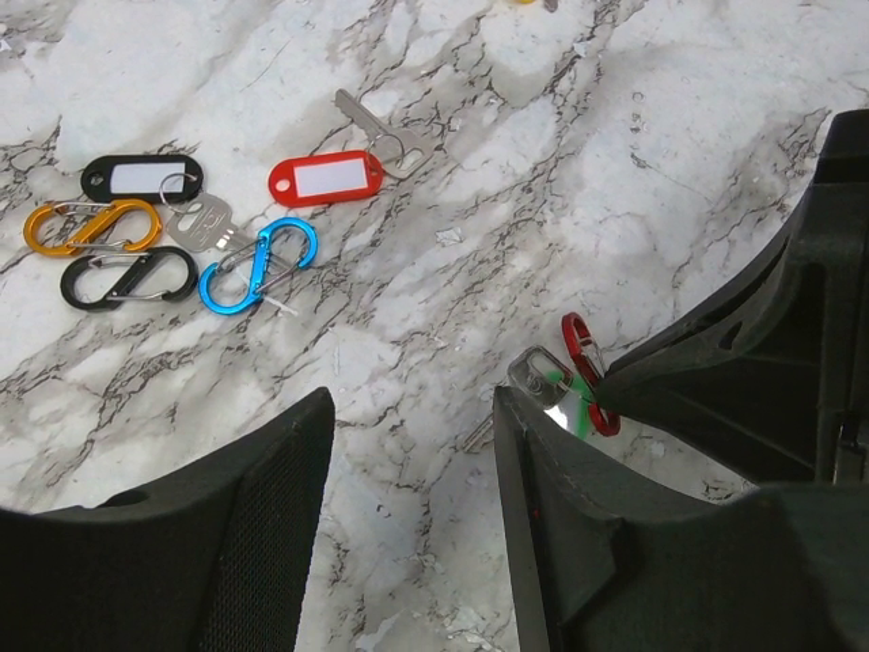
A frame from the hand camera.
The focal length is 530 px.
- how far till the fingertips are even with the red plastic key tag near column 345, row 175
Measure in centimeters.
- Roughly 11.7 cm.
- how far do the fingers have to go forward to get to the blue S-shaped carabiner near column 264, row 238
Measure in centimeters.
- 8.4 cm.
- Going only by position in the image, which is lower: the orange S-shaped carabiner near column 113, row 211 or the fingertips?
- The fingertips are lower in the image.
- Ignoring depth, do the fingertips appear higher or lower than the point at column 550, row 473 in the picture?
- In the picture, the fingertips appear higher than the point at column 550, row 473.
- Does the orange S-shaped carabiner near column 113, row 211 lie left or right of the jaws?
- My answer: left.
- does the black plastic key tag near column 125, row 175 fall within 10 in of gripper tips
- Yes
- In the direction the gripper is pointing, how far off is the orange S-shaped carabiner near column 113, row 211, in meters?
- Looks like 0.093 m.
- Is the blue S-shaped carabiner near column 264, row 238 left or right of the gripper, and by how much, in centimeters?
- Approximately 6.2 cm to the left.
